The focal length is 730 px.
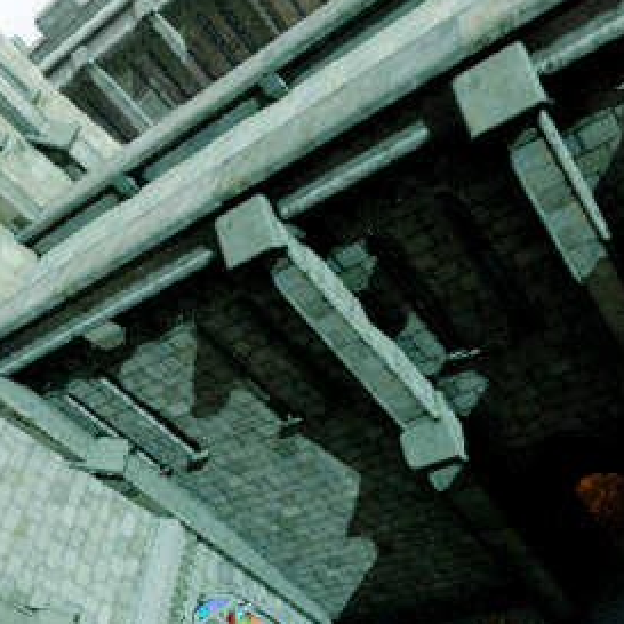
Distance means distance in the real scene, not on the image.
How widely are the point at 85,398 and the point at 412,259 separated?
19.9ft

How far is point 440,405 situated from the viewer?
11040mm

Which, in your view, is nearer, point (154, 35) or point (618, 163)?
point (618, 163)

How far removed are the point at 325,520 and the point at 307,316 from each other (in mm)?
5519

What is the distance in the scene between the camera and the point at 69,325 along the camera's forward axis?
34.8 feet

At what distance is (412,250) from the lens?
31.3ft

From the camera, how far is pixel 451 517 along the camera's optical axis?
43.4ft

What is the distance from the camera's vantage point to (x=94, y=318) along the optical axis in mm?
10438

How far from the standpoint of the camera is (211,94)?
11767 millimetres

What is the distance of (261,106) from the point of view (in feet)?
38.1

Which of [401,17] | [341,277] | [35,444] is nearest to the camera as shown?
[341,277]

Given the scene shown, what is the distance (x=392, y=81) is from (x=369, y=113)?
388 millimetres

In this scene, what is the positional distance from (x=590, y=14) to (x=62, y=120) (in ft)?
40.7

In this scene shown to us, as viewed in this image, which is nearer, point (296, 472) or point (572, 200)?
point (572, 200)

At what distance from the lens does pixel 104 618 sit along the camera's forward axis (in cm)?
1152

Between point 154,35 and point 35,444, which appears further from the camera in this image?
point 154,35

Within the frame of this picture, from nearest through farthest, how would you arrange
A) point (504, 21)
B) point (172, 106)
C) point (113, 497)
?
1. point (504, 21)
2. point (113, 497)
3. point (172, 106)

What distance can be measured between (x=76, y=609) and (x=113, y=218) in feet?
21.5

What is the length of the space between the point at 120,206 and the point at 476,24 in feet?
24.5

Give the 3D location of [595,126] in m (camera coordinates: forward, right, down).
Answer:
(8.26, 3.06, -2.00)

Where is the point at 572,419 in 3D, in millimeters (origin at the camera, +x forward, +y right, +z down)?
(11348, 3949, 1651)

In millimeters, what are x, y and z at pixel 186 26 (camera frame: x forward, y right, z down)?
(29160, -5021, -11247)

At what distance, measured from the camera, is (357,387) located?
11394mm
